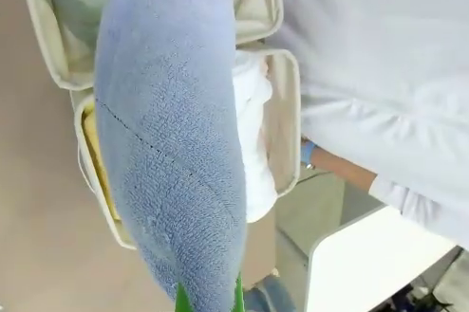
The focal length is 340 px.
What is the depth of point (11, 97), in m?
0.41
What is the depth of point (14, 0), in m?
0.34
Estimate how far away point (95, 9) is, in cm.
38.1
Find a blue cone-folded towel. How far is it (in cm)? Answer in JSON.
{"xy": [174, 147], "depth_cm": 14.9}
